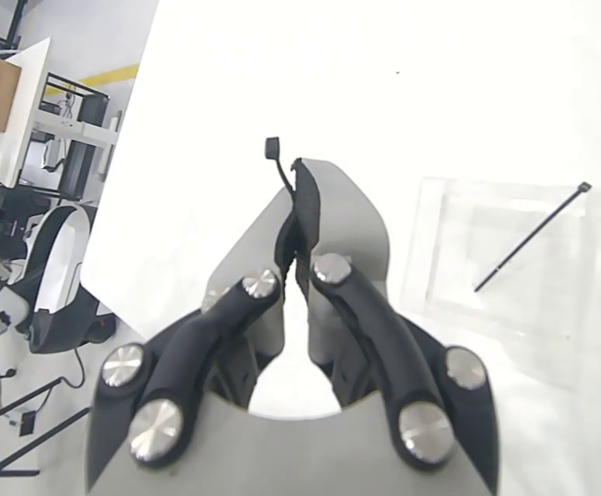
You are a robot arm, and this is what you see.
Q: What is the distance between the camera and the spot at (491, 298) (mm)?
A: Roughly 242 millimetres.
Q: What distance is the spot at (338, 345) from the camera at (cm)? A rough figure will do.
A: Its depth is about 9 centimetres.
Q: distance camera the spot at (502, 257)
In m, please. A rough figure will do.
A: Close to 0.24 metres.
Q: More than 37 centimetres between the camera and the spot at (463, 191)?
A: no
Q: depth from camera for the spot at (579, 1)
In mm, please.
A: Looks like 199 millimetres.
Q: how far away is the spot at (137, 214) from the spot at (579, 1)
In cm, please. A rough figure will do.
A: Roughly 61 centimetres in a straight line.
